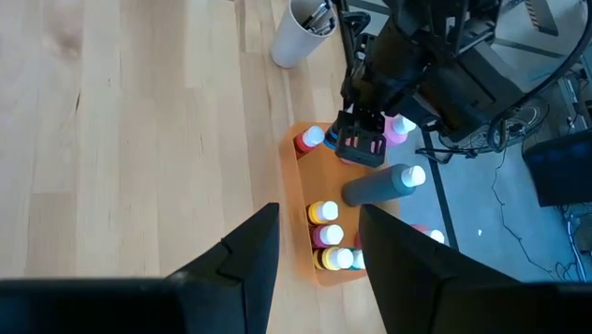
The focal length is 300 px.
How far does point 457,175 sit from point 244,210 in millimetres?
1928

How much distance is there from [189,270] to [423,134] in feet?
6.887

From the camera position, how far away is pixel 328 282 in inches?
17.47

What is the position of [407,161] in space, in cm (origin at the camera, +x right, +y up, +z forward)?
(67.3, 3.2, 184.7)

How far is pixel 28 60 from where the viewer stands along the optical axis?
1.316 feet

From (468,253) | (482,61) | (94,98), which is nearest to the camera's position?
(482,61)

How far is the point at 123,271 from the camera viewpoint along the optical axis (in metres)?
0.389

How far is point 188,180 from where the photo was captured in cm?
45.4

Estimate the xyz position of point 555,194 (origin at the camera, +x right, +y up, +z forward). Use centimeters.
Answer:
(193.8, -20.7, 226.7)

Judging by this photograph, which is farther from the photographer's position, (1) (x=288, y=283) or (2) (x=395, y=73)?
(1) (x=288, y=283)

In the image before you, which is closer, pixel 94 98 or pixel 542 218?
pixel 94 98

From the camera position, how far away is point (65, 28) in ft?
1.413

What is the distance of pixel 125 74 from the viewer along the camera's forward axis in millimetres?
451

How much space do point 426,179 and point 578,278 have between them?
1.602 m

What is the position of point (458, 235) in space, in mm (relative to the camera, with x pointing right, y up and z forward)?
(1009, -427, 1886)

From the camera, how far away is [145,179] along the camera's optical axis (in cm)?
42.8

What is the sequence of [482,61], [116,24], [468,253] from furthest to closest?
[468,253] → [116,24] → [482,61]

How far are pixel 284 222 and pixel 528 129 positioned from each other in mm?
1662

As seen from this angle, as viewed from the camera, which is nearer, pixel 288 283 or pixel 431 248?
pixel 431 248

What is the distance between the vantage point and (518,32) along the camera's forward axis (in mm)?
2941

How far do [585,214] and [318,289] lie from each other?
310.7 cm

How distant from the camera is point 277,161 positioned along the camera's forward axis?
0.526 m

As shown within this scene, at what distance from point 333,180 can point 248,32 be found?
12.56 inches
